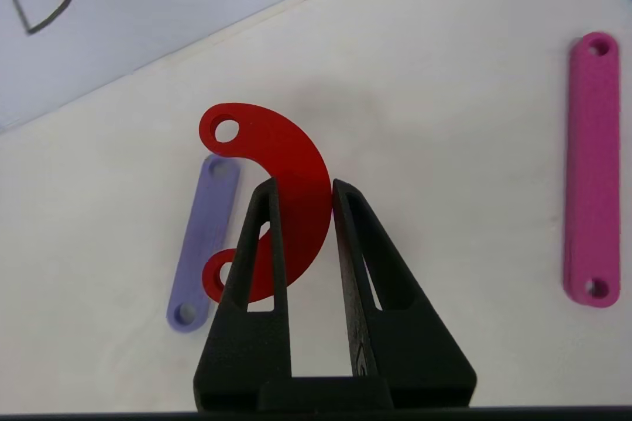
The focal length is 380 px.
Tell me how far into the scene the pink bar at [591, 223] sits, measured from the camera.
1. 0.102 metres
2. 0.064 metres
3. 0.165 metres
3
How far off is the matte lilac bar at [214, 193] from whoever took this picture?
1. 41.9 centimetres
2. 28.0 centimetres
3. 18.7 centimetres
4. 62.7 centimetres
3
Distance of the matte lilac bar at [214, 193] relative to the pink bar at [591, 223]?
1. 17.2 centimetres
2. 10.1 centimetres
1
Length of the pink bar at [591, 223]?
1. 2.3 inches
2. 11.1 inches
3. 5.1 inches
3
